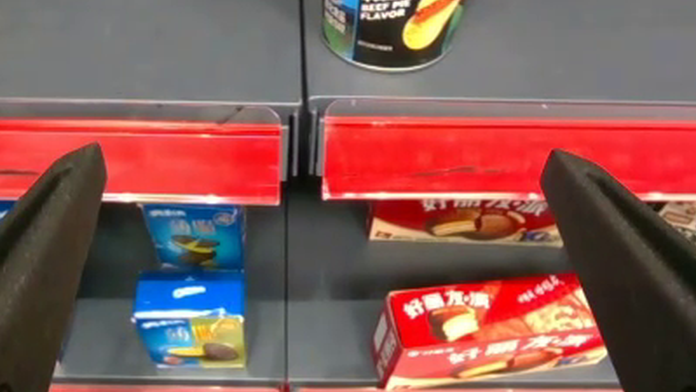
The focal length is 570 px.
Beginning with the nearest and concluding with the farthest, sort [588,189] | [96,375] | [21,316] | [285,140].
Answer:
[21,316] < [588,189] < [285,140] < [96,375]

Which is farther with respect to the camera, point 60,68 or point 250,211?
point 250,211

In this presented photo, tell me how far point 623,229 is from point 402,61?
168 mm

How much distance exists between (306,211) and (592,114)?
1.402 ft

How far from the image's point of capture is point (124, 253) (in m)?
0.580

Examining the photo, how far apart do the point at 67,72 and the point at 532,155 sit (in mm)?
209

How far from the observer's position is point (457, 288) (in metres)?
0.511

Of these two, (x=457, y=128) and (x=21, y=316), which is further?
(x=457, y=128)

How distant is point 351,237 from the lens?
2.101 feet

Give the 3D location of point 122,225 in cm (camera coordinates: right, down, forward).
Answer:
(-24.1, 3.2, 59.8)

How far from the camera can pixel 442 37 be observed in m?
0.256

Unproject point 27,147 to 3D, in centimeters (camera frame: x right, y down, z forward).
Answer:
(-13.8, -2.1, 23.5)

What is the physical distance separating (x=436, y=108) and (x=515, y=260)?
426mm

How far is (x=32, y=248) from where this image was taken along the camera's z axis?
86 mm

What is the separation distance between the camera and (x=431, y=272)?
2.048 ft

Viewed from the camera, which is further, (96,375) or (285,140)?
(96,375)

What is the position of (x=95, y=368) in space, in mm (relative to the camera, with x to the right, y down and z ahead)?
(-231, 158, 509)

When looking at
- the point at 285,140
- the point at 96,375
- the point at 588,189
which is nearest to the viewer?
the point at 588,189

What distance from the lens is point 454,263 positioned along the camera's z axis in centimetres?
63.3

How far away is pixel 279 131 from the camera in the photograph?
24.4 cm

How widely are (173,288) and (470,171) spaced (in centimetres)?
28.7

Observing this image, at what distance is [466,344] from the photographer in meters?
0.491

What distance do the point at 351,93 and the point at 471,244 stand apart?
430mm
